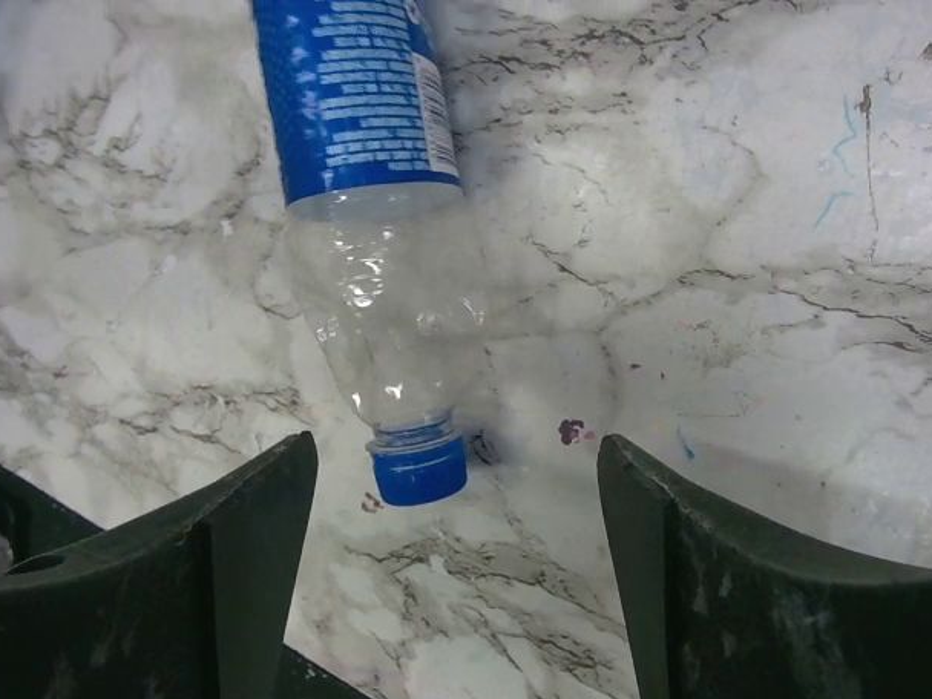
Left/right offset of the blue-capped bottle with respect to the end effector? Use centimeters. left 2.0
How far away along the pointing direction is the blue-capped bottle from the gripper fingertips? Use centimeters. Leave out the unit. 5.0
